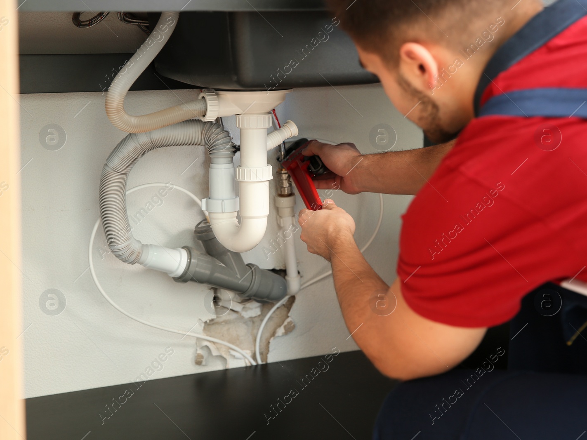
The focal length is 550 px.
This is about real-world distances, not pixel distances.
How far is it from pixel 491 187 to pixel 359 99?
2.24ft

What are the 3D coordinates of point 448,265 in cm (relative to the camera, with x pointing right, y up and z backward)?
(15, -4, -52)

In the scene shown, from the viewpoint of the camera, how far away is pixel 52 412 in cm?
101

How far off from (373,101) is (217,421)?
0.69 metres

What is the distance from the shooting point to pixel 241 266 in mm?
1055

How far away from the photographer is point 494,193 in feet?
1.58

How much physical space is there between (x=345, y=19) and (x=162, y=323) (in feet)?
2.37

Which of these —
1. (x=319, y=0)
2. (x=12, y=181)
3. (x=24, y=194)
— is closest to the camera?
(x=12, y=181)

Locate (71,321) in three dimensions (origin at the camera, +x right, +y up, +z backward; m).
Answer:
(-0.41, -0.19, -1.03)

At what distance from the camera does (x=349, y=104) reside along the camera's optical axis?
1.12m

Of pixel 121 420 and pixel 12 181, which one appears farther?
pixel 121 420

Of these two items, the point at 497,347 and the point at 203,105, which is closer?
the point at 203,105

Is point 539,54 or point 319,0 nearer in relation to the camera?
point 539,54

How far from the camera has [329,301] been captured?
121cm

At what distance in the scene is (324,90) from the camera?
110cm

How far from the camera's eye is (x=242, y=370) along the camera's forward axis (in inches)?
45.6

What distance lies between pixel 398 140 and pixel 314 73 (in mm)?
510

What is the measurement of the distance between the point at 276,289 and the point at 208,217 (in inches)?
8.5

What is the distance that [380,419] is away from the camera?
68 centimetres

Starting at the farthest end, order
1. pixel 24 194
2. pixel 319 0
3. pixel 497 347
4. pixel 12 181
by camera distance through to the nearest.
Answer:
pixel 497 347 → pixel 24 194 → pixel 319 0 → pixel 12 181

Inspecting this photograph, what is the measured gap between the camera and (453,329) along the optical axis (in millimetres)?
545

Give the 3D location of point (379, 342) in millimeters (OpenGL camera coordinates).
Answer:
(98, -139, -626)

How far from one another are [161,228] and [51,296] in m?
0.23
